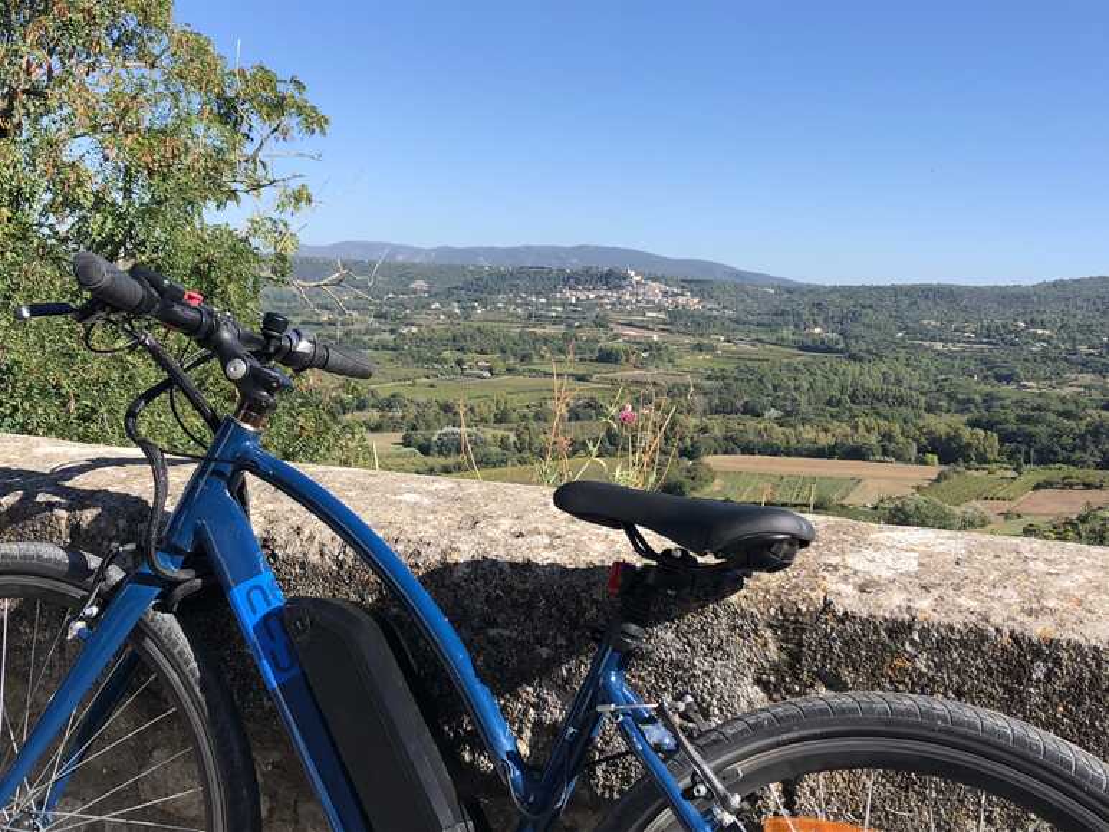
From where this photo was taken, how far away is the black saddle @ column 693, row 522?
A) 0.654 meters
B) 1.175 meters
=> B
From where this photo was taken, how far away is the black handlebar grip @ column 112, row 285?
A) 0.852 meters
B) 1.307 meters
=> B
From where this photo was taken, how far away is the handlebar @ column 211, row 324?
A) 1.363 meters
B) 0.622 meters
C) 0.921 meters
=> A
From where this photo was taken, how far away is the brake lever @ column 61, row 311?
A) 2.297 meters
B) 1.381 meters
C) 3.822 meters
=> B
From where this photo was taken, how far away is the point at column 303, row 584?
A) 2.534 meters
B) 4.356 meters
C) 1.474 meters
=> C
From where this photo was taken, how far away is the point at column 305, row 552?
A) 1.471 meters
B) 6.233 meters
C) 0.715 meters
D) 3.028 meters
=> A
